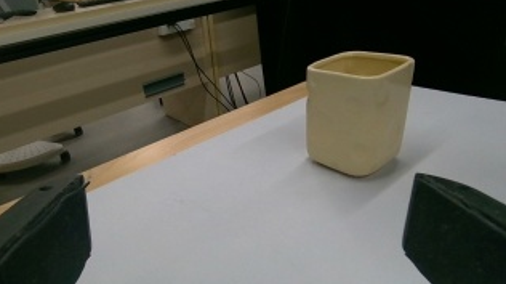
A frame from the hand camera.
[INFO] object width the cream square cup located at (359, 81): 9.8 centimeters
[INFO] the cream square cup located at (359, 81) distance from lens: 30.9 centimeters
